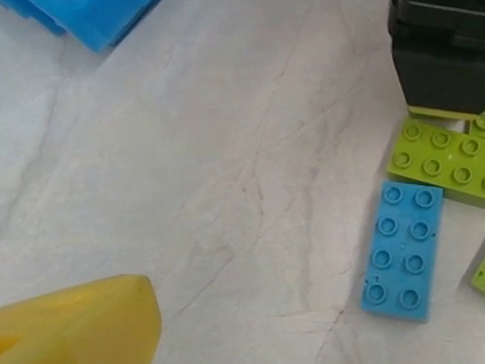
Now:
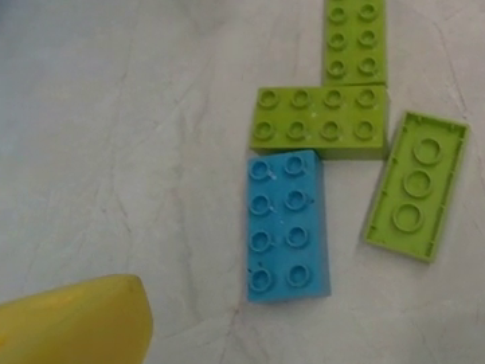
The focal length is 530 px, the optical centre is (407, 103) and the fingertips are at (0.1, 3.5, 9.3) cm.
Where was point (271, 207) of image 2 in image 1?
[397, 230]
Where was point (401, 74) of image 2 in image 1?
out of view
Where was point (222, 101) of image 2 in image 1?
[365, 120]
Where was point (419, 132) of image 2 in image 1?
out of view
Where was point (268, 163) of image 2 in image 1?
[401, 190]
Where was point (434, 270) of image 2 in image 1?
out of view
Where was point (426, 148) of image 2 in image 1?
out of view
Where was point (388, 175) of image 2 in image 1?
out of view
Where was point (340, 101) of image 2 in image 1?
[476, 151]
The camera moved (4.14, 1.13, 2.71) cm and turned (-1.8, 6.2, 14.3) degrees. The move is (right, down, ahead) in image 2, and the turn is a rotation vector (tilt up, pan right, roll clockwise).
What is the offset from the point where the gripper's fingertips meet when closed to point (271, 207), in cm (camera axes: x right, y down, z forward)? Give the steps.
Match in image 1: (397, 230)
Lens distortion: small
Corrected for the turn = (397, 230) rotated by (1.8, -6.2, -14.3) degrees = (370, 219)
Shift in x = 370 - 271 = 99 px
Pixels from centre = 370 - 407 = -37 px
Depth = (focal length * move right - pixels from centre * move ahead) / shift = (530 * 4.14 - (-37) * 2.71) / 99 = (2194.2 - (-100.27)) / 99 = 2294.47 / 99 = 23.2 cm
Right of the camera = (x - centre x) * depth / focal length = (271 - 407) * 23.2 / 530 = -6.0 cm
Down from the camera = (y - centre y) * depth / focal length = (207 - 103) * 23.2 / 530 = 4.6 cm
Offset = (right, down, depth) - fingertips = (-6.0, 4.6, 23.2) - (0.1, 3.5, 9.3) = (-6.1, 1.1, 13.9) cm
If I closed now, would that point be between the fingertips? no
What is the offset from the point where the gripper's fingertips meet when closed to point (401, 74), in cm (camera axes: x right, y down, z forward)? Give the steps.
Match in image 1: out of view, so can't triangulate
Depth: about 27.5 cm
Right of the camera = (x - centre x) * depth / focal length = (401 - 407) * 27.5 / 530 = -0.3 cm
Down from the camera = (y - centre y) * depth / focal length = (74 - 103) * 27.5 / 530 = -1.5 cm
Offset = (right, down, depth) - fingertips = (-0.3, -1.5, 27.5) - (0.1, 3.5, 9.3) = (-0.4, -5.0, 18.2) cm
If I closed now, would that point be between the fingertips? no
